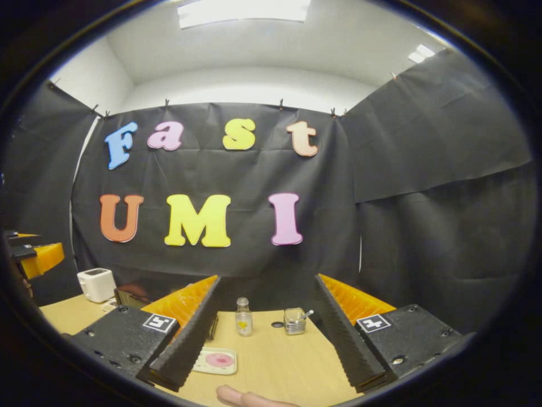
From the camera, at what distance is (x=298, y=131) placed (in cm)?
117.1

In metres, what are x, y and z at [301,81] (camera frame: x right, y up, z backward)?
(0.311, 1.391, -1.398)

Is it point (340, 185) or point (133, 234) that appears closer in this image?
point (133, 234)

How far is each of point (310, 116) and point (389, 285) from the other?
1.386 metres

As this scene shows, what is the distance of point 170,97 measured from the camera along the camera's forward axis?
1026mm

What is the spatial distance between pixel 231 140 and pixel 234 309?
118.0 cm

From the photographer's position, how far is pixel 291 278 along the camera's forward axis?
97.5 cm

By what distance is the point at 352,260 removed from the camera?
3.230ft

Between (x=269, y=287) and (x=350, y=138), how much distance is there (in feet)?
4.084

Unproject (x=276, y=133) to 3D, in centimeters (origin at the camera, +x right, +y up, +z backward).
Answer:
(4.3, 54.7, -116.5)

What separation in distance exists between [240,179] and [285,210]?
33.5 centimetres

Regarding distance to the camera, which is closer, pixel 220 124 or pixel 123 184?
pixel 123 184

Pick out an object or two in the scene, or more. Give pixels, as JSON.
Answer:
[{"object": "food", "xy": [219, 359]}]

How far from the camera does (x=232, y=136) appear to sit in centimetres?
108.8

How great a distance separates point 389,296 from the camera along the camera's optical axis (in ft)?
2.219

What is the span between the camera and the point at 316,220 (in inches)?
42.17

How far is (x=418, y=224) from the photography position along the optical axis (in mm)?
616
